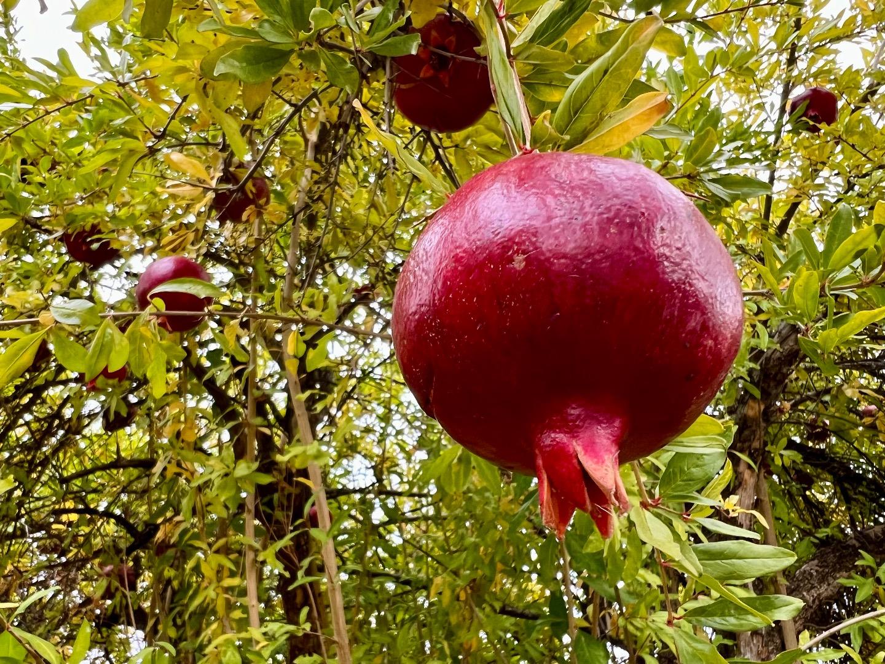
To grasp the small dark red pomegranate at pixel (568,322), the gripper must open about 84mm.
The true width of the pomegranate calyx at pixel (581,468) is 19mm.
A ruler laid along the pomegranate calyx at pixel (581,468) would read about 31mm.
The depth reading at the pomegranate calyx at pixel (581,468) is 236mm.
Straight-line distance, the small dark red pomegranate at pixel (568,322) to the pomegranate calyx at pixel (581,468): 35mm.
